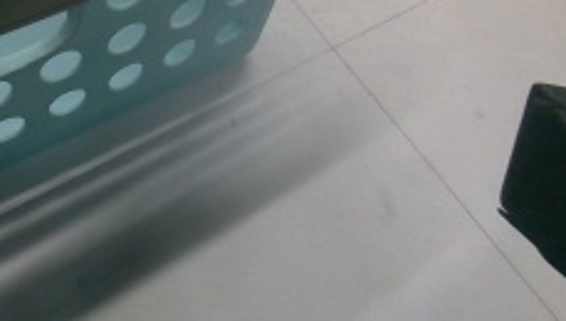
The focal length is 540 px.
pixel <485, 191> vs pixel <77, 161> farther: pixel <485, 191>
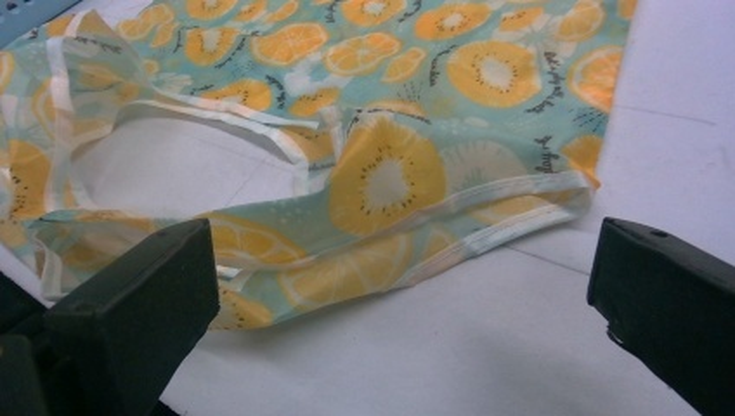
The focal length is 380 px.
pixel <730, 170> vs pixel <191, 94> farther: pixel <191, 94>
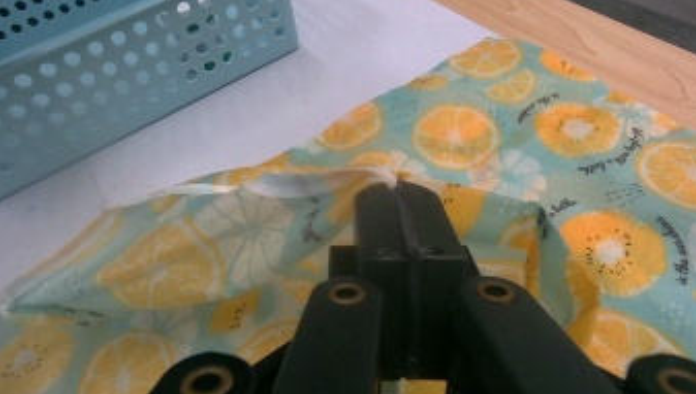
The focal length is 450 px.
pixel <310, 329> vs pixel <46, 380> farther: pixel <46, 380>
